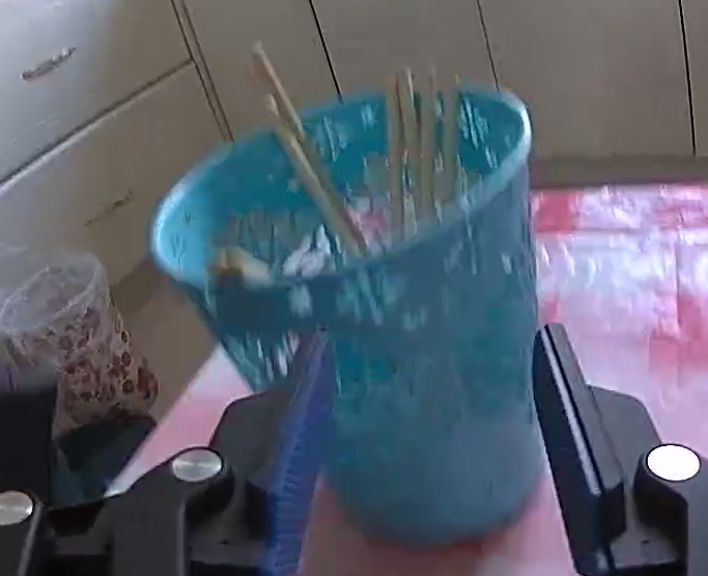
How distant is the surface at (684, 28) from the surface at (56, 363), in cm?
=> 118.5
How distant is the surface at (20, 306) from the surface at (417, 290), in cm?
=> 105.9
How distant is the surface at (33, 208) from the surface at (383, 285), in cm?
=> 119.7
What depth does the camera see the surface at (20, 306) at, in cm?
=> 103.1
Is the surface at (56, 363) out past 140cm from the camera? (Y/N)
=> N
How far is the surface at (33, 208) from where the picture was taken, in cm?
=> 116.0
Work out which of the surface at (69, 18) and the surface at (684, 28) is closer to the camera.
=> surface at (684, 28)
